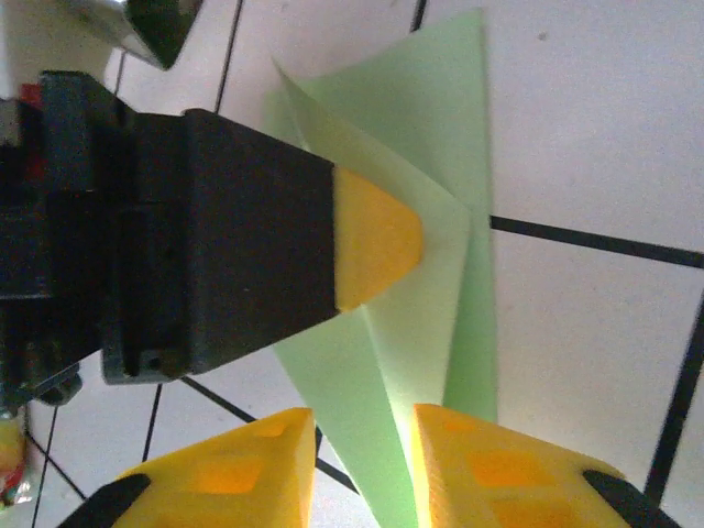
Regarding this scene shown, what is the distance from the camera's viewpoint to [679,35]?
0.110 meters

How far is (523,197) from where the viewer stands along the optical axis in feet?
0.423

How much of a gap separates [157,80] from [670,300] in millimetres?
255

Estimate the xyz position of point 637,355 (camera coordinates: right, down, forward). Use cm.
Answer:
(7.4, 2.2, 11.1)

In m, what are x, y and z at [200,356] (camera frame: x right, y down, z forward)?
(-0.034, 0.020, 0.097)

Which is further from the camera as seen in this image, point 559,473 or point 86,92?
point 86,92

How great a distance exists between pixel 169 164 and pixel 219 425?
13.6 cm

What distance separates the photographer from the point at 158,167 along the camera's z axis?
0.318ft

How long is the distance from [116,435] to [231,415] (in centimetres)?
9.6

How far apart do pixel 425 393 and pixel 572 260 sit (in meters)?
0.061

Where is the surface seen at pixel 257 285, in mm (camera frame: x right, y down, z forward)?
(-21, 4, 98)

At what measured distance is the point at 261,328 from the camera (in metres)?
0.099

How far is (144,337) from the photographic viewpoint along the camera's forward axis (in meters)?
0.100

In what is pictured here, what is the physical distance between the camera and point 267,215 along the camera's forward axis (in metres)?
0.097

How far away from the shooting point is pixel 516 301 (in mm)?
128

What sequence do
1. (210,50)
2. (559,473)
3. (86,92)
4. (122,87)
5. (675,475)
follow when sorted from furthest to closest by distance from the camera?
(122,87), (210,50), (675,475), (86,92), (559,473)

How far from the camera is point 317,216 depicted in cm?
9.9

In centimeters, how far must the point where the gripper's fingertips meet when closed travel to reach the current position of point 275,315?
3.1

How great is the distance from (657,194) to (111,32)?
0.147 metres

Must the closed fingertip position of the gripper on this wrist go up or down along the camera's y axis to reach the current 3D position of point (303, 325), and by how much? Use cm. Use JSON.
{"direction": "up", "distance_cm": 2.1}

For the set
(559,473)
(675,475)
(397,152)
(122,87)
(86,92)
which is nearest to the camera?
(559,473)

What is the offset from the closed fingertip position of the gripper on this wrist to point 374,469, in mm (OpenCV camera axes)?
(6, 35, 57)

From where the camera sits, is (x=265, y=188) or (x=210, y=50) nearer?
(x=265, y=188)

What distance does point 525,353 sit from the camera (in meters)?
0.126

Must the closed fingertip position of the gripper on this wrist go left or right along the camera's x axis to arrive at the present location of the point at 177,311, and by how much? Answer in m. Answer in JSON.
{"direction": "left", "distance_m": 0.042}

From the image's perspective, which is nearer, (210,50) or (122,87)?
(210,50)

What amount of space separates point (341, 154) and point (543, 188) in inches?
2.95
